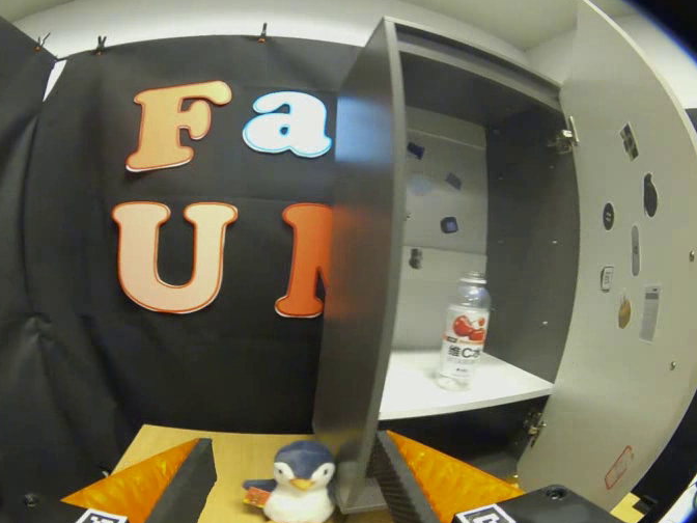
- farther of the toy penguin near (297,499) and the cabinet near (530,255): the cabinet
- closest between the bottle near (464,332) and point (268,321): the bottle near (464,332)
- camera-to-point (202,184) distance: 782 mm
